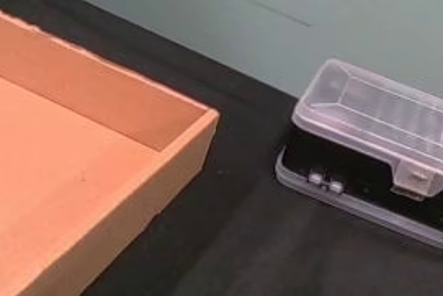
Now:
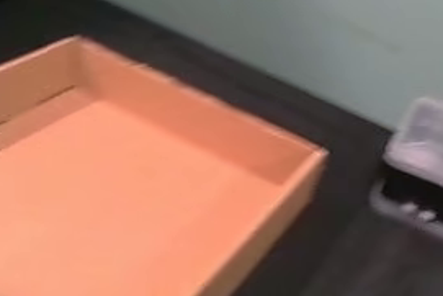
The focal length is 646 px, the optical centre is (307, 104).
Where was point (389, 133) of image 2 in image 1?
[295, 99]
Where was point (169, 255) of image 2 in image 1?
[18, 230]
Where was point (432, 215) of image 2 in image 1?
[339, 186]
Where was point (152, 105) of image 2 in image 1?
[13, 58]
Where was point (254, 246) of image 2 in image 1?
[126, 215]
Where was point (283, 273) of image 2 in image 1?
[164, 251]
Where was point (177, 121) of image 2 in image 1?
[43, 78]
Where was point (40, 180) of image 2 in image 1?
out of view
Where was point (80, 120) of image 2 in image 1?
out of view
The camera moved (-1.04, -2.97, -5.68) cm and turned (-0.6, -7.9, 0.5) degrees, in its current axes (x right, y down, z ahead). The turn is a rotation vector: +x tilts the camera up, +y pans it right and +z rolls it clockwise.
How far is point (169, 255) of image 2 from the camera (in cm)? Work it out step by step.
Match in image 1: (18, 230)
Lens distortion: small
Corrected for the turn = (18, 230) rotated by (0.6, 7.9, -0.5) degrees = (121, 219)
Shift in x = 121 - 169 = -48 px
Pixels from centre = 121 - 307 = -186 px
Depth = (focal length × move right - pixels from centre × move ahead) / shift = (646 × (-1.04) - (-186) × (-5.68)) / (-48) = (-671.84 - 1056.48) / (-48) = -1728.32 / (-48) = 36.0 cm
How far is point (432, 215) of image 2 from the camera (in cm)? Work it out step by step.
Match in image 1: (339, 186)
Lens distortion: small
Corrected for the turn = (339, 186) rotated by (0.6, 7.9, -0.5) degrees = (430, 180)
Shift in y = 180 - 215 = -35 px
Pixels from centre = 180 - 104 = 76 px
Depth = (focal length × move down - pixels from centre × move ahead) / shift = (646 × (-2.97) - 76 × (-5.68)) / (-35) = (-1918.62 - (-431.68)) / (-35) = -1486.94 / (-35) = 42.5 cm
